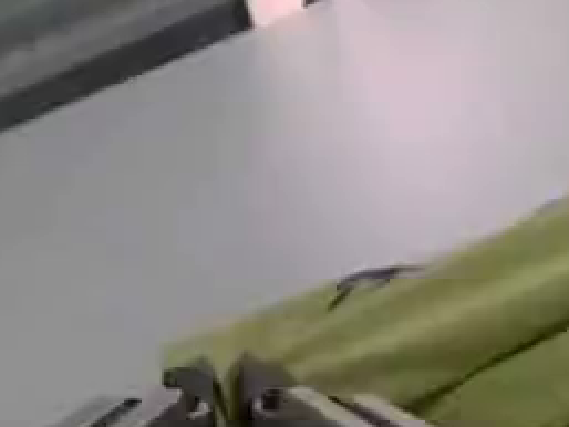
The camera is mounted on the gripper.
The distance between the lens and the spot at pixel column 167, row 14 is 114 centimetres.
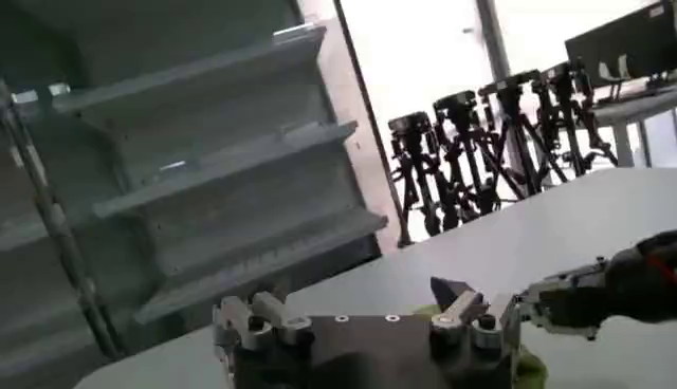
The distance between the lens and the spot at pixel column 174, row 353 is 60 centimetres.
